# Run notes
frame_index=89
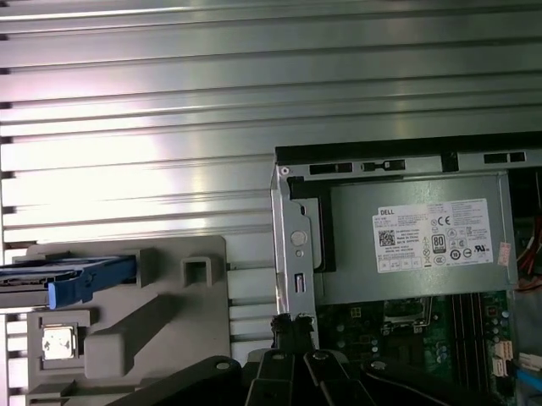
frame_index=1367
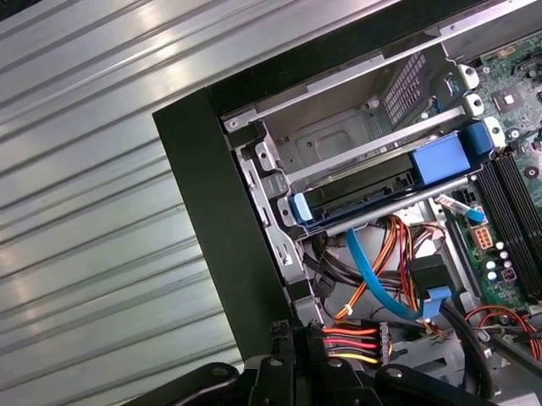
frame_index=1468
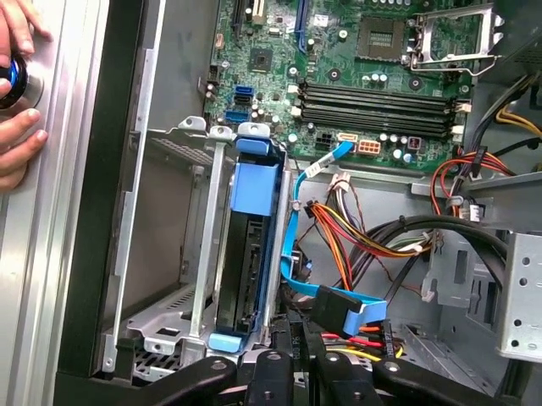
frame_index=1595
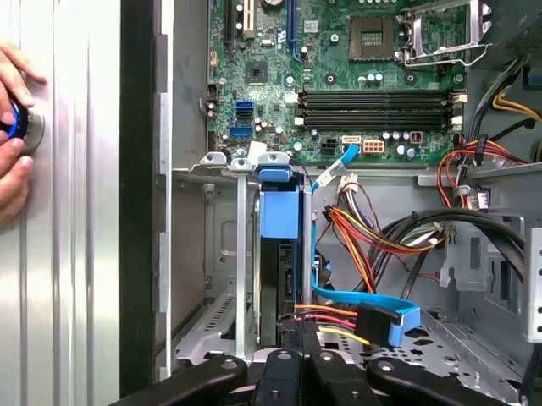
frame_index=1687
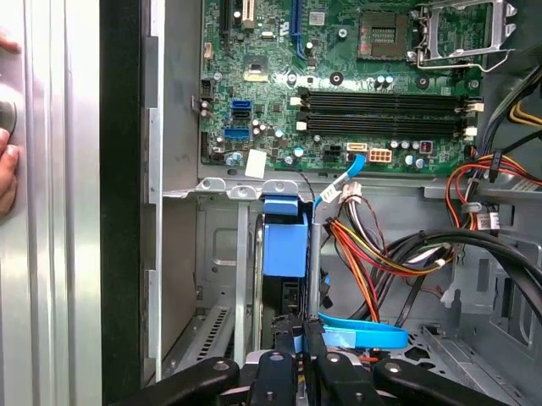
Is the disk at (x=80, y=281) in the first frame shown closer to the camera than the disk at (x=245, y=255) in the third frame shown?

No

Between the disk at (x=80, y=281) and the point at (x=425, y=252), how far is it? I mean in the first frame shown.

Approx. 23 centimetres

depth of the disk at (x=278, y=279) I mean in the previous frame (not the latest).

Approx. 20 centimetres

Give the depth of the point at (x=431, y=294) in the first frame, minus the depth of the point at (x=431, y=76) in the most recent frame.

-8 centimetres

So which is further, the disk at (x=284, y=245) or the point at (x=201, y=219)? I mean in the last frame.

The point at (x=201, y=219)

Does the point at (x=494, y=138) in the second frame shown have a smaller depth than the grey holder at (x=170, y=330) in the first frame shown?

Yes

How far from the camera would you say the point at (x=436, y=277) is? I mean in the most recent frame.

Approx. 32 centimetres

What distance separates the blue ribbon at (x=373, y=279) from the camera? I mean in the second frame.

Approx. 23 centimetres

